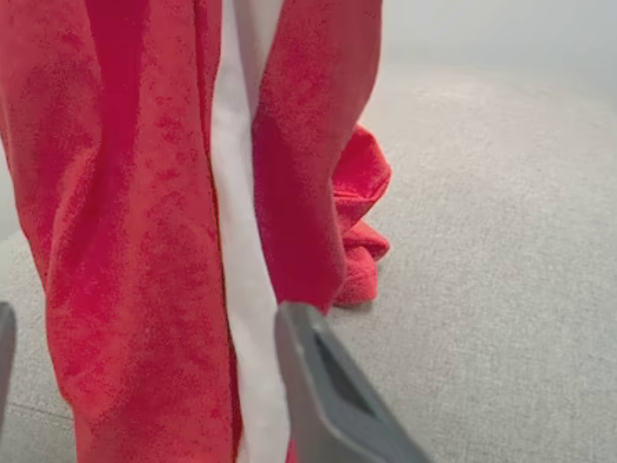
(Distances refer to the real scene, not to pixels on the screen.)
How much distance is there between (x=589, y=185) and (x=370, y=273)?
0.29 m

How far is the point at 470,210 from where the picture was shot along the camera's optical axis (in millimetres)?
549

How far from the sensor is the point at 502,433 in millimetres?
336

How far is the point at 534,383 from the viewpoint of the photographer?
36.6 centimetres

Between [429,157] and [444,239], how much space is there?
0.18 m

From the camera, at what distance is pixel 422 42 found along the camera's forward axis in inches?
51.30

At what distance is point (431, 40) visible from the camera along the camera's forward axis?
1.30 metres

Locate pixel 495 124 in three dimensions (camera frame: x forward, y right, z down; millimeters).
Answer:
(791, 195, -114)

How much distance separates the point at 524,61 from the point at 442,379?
1.04m

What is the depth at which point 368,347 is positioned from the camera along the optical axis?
381 mm

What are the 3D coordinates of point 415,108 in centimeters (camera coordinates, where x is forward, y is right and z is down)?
(82.9, 11.8, -13.9)

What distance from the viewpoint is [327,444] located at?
8.0 centimetres

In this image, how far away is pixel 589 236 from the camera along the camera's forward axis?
1.725ft

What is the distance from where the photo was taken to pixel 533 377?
37.0 centimetres

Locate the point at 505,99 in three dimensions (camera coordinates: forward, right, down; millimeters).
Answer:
(912, 236, -161)
